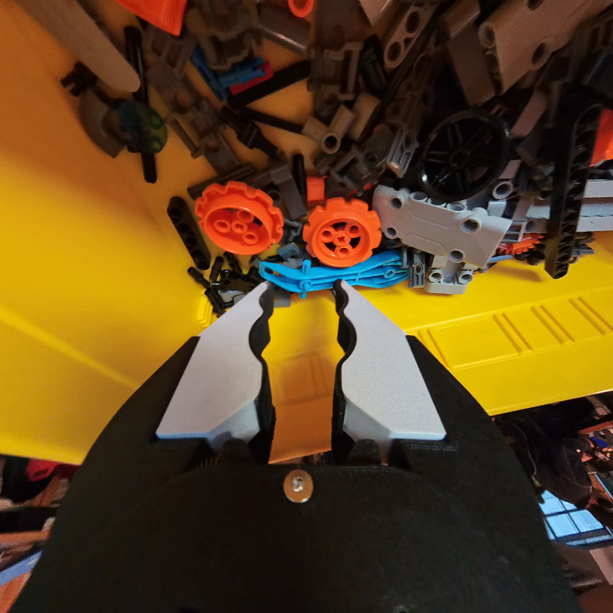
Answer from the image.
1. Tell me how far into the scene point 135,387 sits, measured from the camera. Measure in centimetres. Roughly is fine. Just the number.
10
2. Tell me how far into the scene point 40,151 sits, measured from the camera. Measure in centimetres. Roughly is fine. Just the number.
8
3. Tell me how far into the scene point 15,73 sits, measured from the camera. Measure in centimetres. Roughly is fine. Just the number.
7
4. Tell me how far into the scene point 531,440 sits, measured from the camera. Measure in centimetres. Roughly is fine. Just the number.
235
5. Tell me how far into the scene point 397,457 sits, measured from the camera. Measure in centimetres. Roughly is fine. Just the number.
6
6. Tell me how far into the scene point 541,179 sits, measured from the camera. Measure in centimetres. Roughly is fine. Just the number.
11
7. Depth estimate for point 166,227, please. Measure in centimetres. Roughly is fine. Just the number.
13
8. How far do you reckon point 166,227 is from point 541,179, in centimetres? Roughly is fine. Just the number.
18
